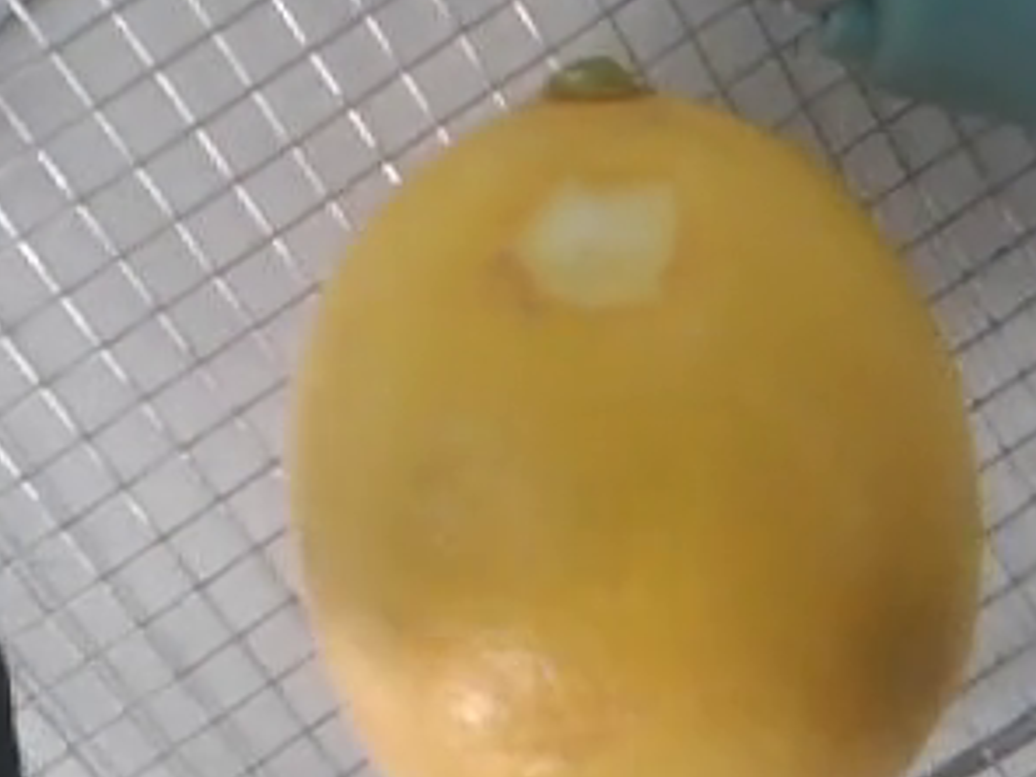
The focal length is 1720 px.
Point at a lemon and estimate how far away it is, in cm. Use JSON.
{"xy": [635, 516], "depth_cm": 11.8}
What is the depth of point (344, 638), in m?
0.132
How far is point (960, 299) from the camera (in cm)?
18.3
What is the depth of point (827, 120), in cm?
17.9
